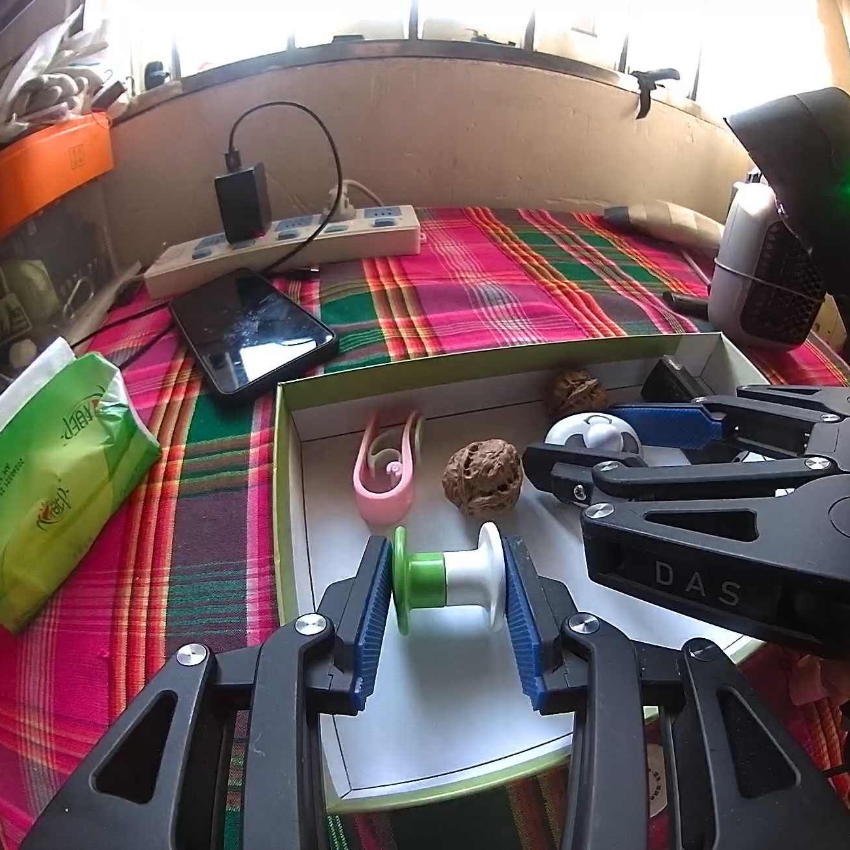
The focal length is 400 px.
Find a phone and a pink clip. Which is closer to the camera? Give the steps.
Phone: at (248, 337), depth ≈ 21.4 cm
Pink clip: at (383, 473), depth ≈ 14.9 cm
Depths: 14.9 < 21.4
Closer: pink clip
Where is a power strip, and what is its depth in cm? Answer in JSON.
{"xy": [379, 231], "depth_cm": 29.3}
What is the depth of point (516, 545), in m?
0.11
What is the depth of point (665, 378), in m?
0.18
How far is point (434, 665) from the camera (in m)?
0.12
